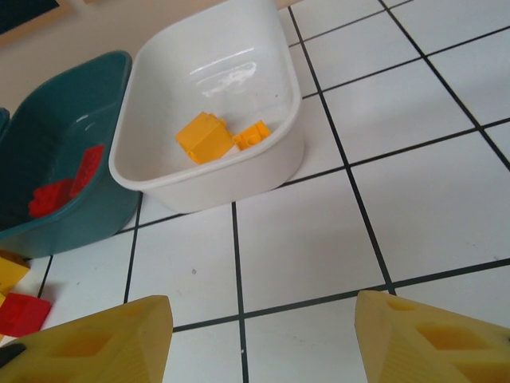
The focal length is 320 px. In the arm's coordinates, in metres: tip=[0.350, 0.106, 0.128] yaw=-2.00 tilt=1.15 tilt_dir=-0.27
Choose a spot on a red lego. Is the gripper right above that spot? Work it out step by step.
Red lego: pixel (24, 313)
Spot straight below the gripper: (329, 372)
Offset right in the picture ≈ -0.238 m
Offset up in the picture ≈ 0.053 m
Picture right, in the arm's axes = (cos(yaw), sin(yaw)) = (cos(-2.00), sin(-2.00)) = (-0.416, -0.909)
Picture up, in the arm's axes = (-sin(yaw), cos(yaw)) = (0.909, -0.416)
Move = offset right · picture right + offset up · picture up = -0.238 · (-0.416, -0.909) + 0.053 · (0.909, -0.416) = (0.147, 0.194) m
Target = tip + move = (0.350, 0.106) + (0.147, 0.194) = (0.497, 0.300) m
Distance to move = √(0.147² + 0.194²) = 0.243 m
Lined up (within 0.02 m)? 0.243 ≥ 0.02, so no
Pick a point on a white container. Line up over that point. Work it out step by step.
White container: pixel (221, 63)
Spot straight below the gripper: (329, 372)
Offset right in the picture ≈ -0.077 m
Offset up in the picture ≈ 0.340 m
Picture right, in the arm's axes = (cos(yaw), sin(yaw)) = (cos(-2.00), sin(-2.00)) = (-0.416, -0.909)
Picture up, in the arm's axes = (-sin(yaw), cos(yaw)) = (0.909, -0.416)
Move = offset right · picture right + offset up · picture up = -0.077 · (-0.416, -0.909) + 0.340 · (0.909, -0.416) = (0.341, -0.071) m
Target = tip + move = (0.350, 0.106) + (0.341, -0.071) = (0.691, 0.035) m
Distance to move = √(0.341² + (-0.071)²) = 0.348 m
Lined up before moving (within 0.02 m)? 0.348 ≥ 0.02, so no
